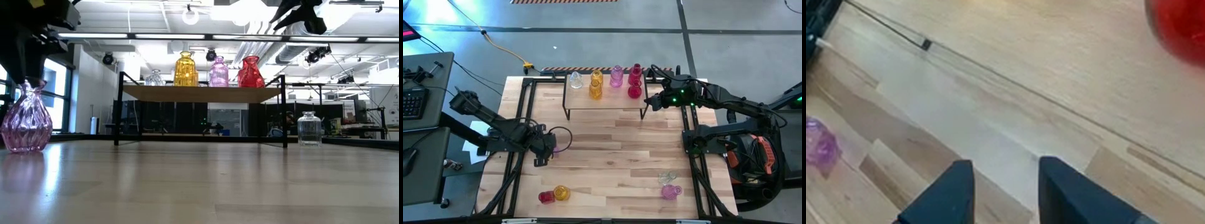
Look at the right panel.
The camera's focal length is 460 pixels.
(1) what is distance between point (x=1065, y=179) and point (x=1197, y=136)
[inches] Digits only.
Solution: 6.2
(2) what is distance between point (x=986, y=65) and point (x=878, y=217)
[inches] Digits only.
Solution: 11.2
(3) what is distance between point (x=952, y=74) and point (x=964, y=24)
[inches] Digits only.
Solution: 7.6
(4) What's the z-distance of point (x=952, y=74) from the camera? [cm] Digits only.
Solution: 52.2
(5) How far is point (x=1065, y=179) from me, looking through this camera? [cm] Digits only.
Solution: 9.4
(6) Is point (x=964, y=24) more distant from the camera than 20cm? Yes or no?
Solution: Yes.
